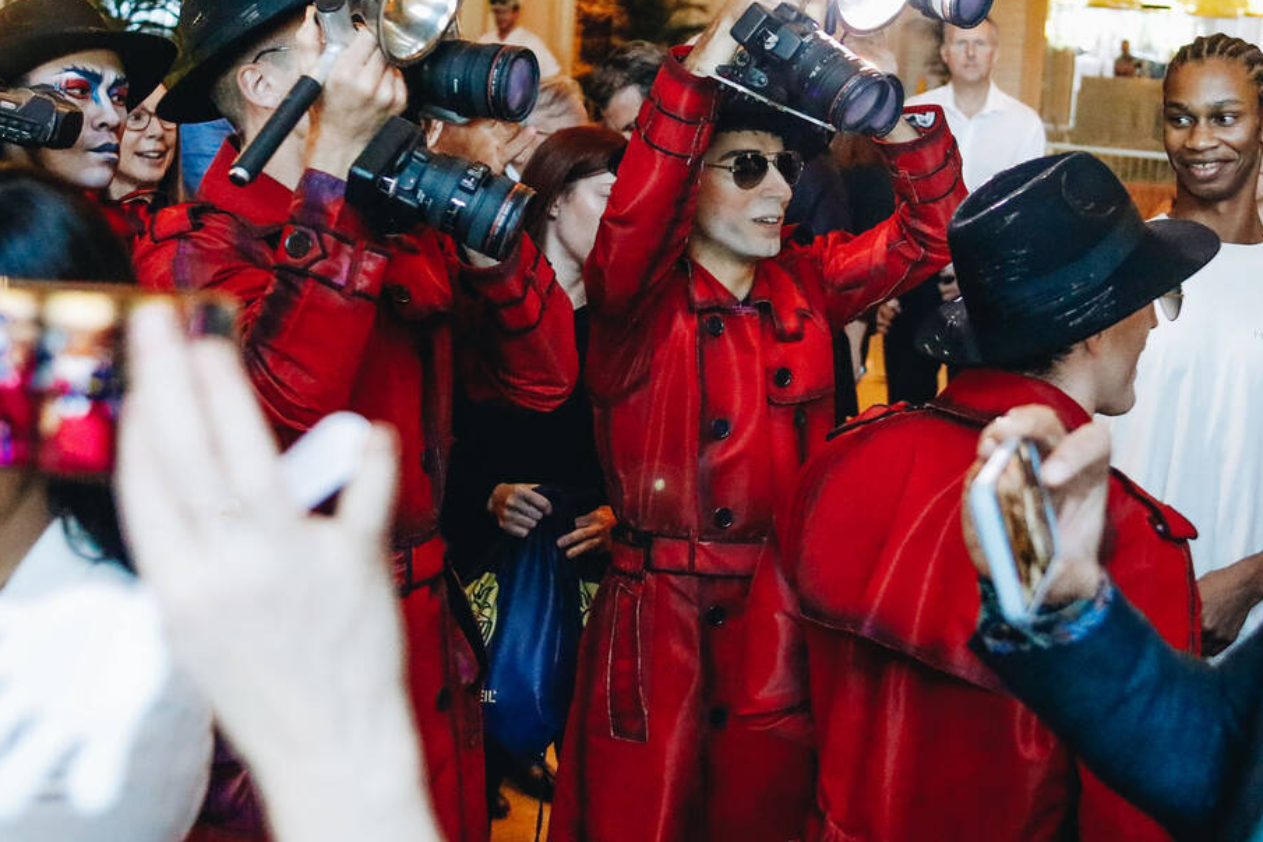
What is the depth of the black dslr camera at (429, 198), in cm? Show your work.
Opposite edges: (359, 155), (517, 245)
Actual size ≈ 19.6 cm
Apparent size = √((517 - 359)² + (245 - 155)²) = 182 px
Focal length ≈ 1710 px
Depth = focal length · actual size / apparent size = 1710 · 19.6 / 182 = 184.2 cm
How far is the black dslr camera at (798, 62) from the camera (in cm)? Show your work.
Opposite edges: (731, 32), (902, 111)
Actual size ≈ 25.5 cm
Apparent size = √((902 - 731)² + (111 - 32)²) = 188 px
Depth = focal length · actual size / apparent size = 1710 · 25.5 / 188 = 231.9 cm
